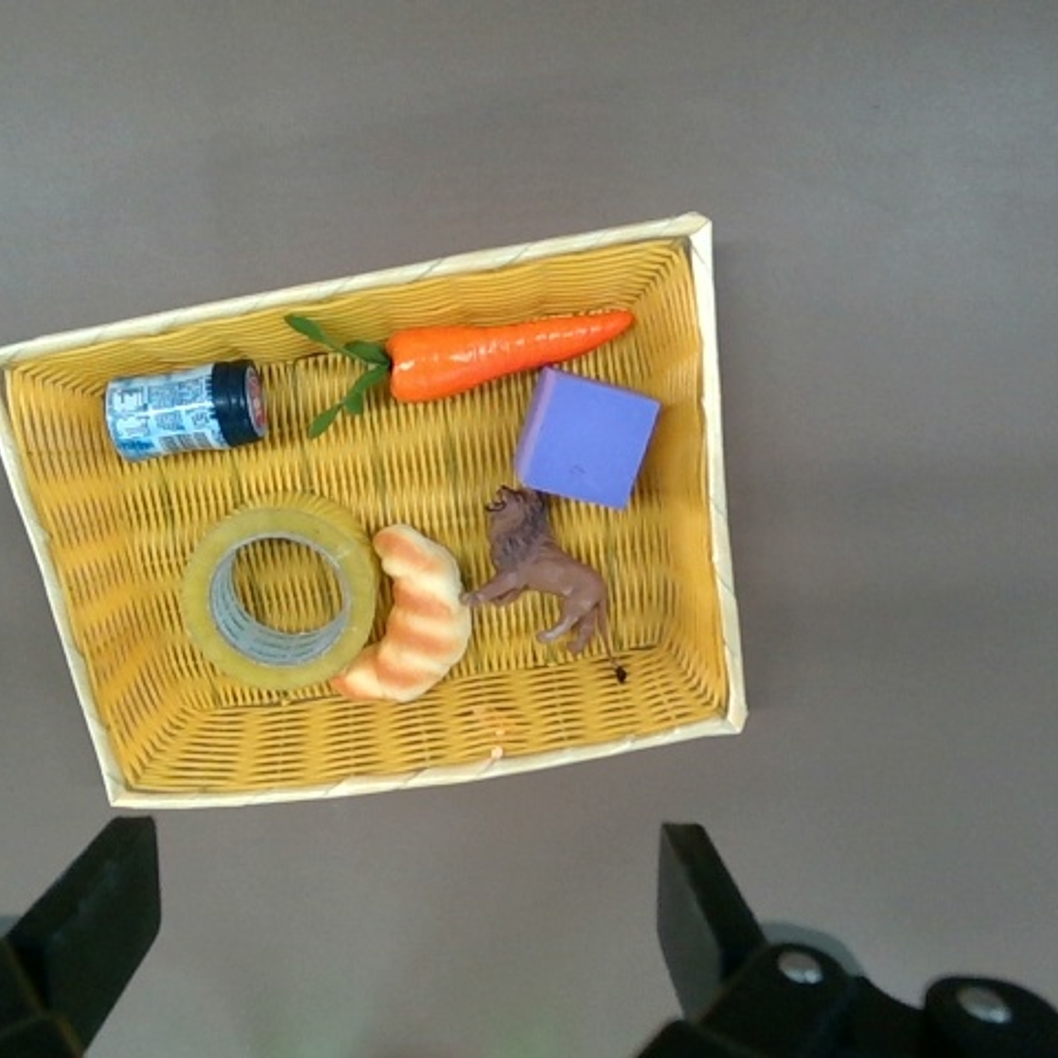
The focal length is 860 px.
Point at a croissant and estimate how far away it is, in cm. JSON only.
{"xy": [406, 616], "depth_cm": 51.2}
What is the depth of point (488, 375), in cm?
48.2
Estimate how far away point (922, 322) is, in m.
0.502
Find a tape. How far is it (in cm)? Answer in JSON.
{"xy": [285, 591], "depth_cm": 54.5}
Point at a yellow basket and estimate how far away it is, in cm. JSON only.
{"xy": [51, 532], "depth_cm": 48.2}
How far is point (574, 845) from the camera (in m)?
0.592
